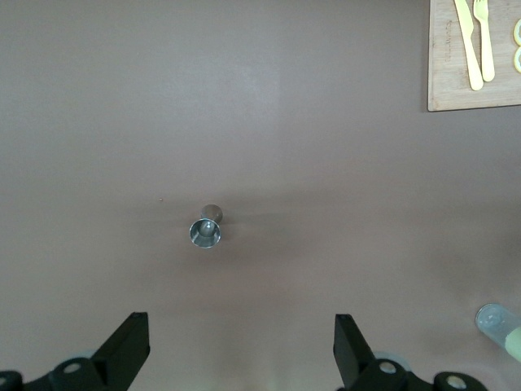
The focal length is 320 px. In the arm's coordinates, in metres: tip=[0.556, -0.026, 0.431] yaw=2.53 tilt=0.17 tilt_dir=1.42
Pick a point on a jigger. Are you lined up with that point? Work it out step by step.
Jigger: pixel (205, 231)
Spot straight below the gripper: (240, 177)
Offset right in the image ≈ -0.062 m
Offset up in the image ≈ -0.082 m
Image right, in the arm's axes = (cos(yaw), sin(yaw)) = (cos(2.53), sin(2.53)) = (-0.819, 0.574)
Image up, in the arm's axes = (-sin(yaw), cos(yaw)) = (-0.574, -0.819)
Move = offset right × image right + offset up × image up = -0.062 × (-0.819, 0.574) + (-0.082) × (-0.574, -0.819) = (0.098, 0.032) m
Goal = tip + move = (0.556, -0.026) + (0.098, 0.032) = (0.654, 0.006) m
Distance to move = √(0.098² + 0.032²) = 0.103 m
Lined up (within 0.02 m)? 0.103 ≥ 0.02, so no
